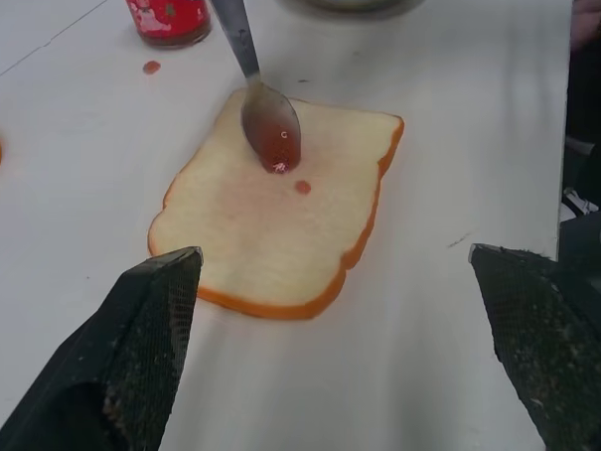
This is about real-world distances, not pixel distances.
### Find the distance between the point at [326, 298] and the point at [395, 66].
I get 18.4 centimetres.

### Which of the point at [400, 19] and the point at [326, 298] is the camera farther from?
Farther: the point at [400, 19]

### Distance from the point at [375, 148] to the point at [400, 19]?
Around 15.6 centimetres, point to point.

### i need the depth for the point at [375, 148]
Maybe 21.4 centimetres.

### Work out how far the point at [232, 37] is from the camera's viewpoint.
Somewhere near 19.9 centimetres.

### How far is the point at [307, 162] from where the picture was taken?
Approximately 21.2 centimetres.

